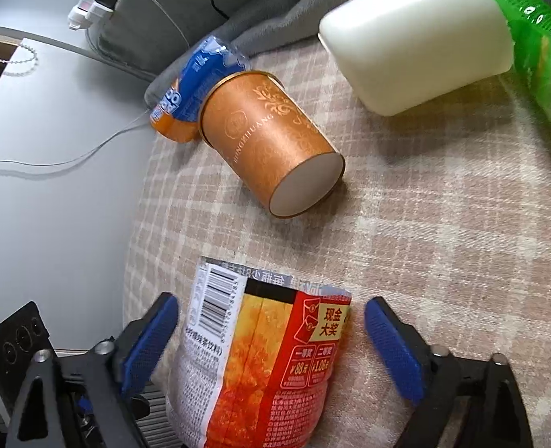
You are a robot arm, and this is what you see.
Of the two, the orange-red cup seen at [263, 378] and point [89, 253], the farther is point [89, 253].
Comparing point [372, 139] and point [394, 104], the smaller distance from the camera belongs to point [394, 104].
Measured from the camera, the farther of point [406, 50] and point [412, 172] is point [412, 172].
